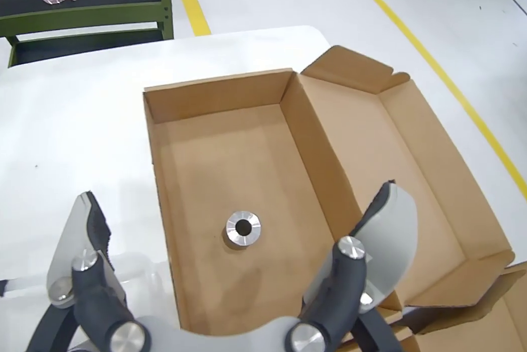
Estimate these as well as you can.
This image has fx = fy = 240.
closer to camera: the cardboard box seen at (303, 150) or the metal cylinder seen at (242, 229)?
metal cylinder

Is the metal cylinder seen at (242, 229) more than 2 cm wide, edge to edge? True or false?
true

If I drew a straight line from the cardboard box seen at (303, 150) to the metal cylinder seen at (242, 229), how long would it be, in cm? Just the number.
15.7

